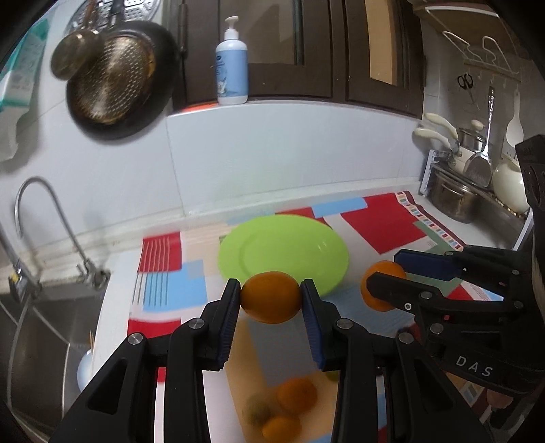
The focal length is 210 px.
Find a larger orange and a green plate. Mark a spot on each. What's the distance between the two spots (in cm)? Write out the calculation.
Larger orange: at (269, 295), depth ≈ 10.5 cm
Green plate: at (303, 248), depth ≈ 37.2 cm
Gap in the image plane ≈ 6.0 cm
Depth gap = 37.2 - 10.5 = 26.7 cm
Total distance = √(gap in the image plane² + depth gap²) = √(6.0² + 26.7²) = 27.4 cm
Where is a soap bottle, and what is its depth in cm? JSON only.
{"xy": [231, 52], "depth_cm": 26.1}
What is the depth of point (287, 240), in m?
0.39
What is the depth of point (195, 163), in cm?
36.0
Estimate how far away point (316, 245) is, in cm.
37.3
